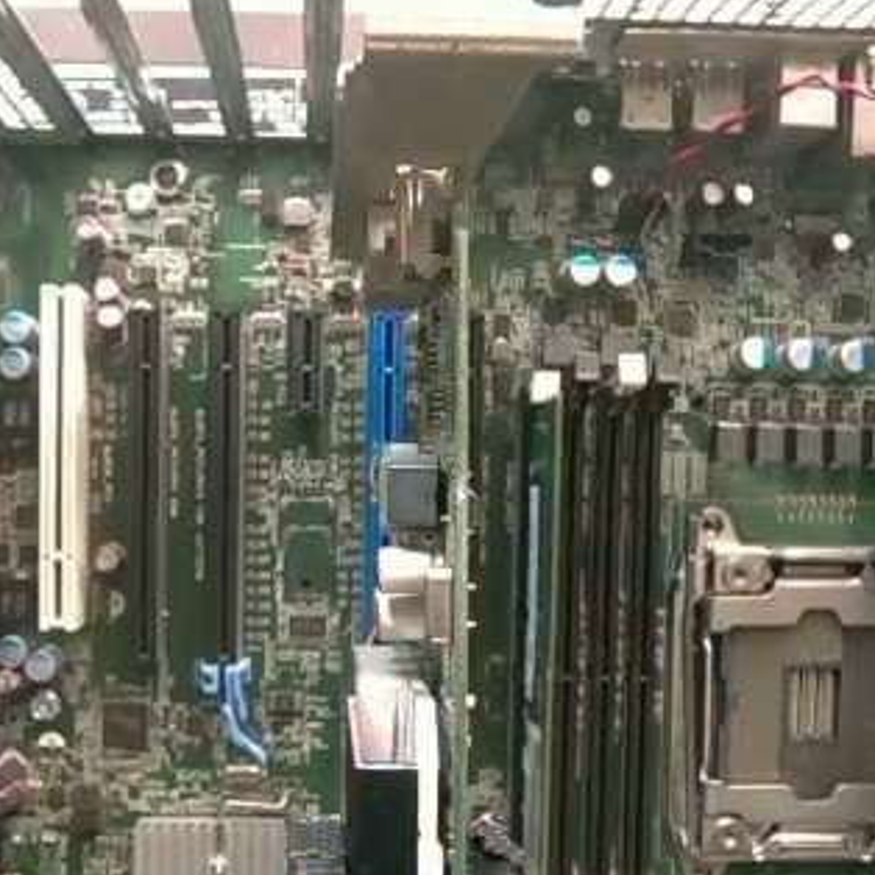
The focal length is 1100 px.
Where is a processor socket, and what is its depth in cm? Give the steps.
Pixel: (812, 653)
Opposite edges: (806, 862), (813, 547)
Apparent size = √((813 - 806)² + (862 - 547)²) = 315 px
Physical size ≈ 8.4 cm
Distance from the camera = focal length · physical size / apparent size = 1100 · 8.4 / 315 = 29.3 cm
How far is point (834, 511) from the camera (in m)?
0.291
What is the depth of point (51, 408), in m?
0.271
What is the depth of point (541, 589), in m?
0.273
